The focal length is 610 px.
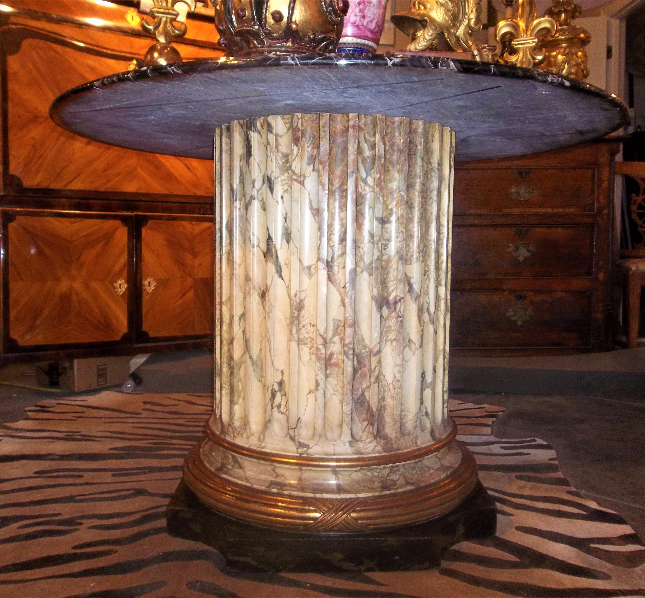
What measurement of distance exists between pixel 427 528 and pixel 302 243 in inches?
23.4

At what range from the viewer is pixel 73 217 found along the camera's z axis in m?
2.57

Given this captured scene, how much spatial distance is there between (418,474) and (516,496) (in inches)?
15.7

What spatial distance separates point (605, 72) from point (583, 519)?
10.7 feet

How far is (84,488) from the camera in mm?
1498

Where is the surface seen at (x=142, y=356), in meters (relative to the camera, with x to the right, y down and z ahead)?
(-0.83, 0.26, 2.78)

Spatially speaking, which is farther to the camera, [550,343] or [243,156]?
[550,343]

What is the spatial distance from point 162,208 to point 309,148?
1.81m

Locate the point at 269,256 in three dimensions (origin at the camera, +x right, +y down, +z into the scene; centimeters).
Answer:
(-10, -8, 117)

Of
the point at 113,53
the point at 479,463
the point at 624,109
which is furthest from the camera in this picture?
the point at 113,53

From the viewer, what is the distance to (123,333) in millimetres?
2730

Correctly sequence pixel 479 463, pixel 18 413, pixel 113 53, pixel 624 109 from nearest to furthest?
pixel 624 109 < pixel 479 463 < pixel 18 413 < pixel 113 53

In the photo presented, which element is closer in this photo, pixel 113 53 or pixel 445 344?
pixel 445 344

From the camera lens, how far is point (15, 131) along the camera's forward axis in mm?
2434

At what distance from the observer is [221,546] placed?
115 centimetres

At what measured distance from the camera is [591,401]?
2561 millimetres

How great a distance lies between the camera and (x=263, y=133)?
118cm

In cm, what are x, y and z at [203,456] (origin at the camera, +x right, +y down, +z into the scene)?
(-26, 35, 134)

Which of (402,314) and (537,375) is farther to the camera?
(537,375)

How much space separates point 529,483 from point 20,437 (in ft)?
4.99

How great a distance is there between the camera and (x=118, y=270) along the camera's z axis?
2689mm

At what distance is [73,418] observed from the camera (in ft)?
6.98

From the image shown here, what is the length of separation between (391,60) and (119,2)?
227 centimetres
